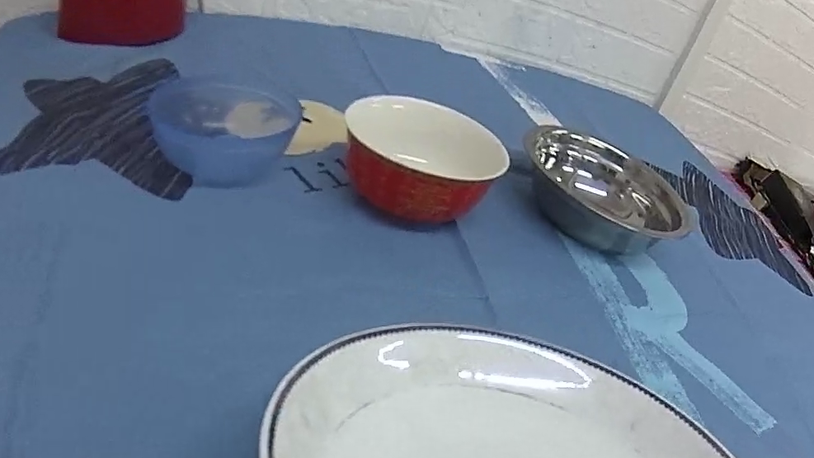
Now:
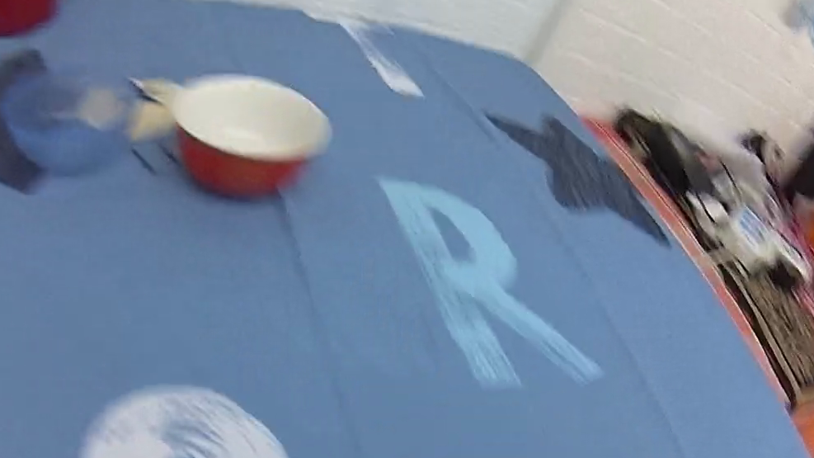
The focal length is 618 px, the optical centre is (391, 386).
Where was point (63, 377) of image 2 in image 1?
[231, 408]
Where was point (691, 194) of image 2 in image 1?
[813, 245]
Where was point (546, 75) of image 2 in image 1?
[673, 120]
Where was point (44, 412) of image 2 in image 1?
[209, 447]
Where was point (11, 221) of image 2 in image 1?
[158, 230]
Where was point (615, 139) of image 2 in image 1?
[737, 188]
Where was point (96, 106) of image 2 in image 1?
[245, 117]
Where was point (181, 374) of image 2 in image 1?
hidden
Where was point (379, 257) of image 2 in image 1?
[562, 297]
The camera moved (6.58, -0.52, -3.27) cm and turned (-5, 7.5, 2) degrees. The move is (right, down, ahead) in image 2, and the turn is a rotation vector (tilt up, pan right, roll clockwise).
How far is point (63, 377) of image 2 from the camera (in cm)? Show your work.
Same point in image 1: (231, 408)
Lens distortion: too large to triangulate
Depth ~ 29.0 cm
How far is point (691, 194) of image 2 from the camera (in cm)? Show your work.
Same point in image 1: (813, 245)
Lens distortion: too large to triangulate
Depth ~ 91.2 cm
